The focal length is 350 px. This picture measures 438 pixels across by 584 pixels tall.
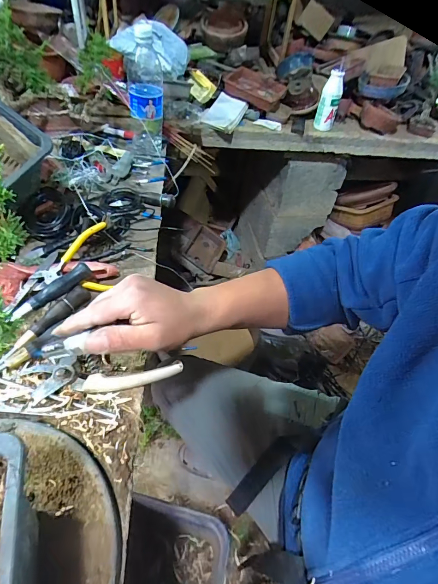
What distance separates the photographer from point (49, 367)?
38.7 cm

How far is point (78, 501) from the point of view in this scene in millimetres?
299

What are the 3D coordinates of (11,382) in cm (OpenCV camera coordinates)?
(-22.5, 9.8, 37.5)

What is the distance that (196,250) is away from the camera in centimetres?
127.7

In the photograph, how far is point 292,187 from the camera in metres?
1.05

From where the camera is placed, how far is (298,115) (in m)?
0.95

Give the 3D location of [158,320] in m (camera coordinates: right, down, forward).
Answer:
(-0.057, 0.027, 0.328)

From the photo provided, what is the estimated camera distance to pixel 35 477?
310 mm

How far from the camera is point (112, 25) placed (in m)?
1.29

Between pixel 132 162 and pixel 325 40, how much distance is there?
88.2 centimetres

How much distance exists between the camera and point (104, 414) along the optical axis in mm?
363

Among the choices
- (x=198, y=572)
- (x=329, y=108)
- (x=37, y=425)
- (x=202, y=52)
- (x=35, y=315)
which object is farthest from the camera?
(x=202, y=52)

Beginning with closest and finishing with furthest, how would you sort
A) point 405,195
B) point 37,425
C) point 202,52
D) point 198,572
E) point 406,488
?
point 406,488 < point 37,425 < point 198,572 < point 202,52 < point 405,195

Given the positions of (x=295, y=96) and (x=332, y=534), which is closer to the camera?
(x=332, y=534)

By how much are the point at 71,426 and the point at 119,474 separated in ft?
0.23

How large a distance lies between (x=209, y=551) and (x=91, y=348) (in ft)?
2.28

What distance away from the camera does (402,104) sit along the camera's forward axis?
0.97m

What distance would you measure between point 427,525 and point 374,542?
0.04 metres

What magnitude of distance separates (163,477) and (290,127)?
100.5 centimetres

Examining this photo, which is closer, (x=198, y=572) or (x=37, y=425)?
(x=37, y=425)

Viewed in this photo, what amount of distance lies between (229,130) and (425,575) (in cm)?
90.0

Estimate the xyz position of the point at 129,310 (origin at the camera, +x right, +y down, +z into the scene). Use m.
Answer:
(-0.084, 0.017, 0.324)

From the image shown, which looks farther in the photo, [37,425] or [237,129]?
[237,129]
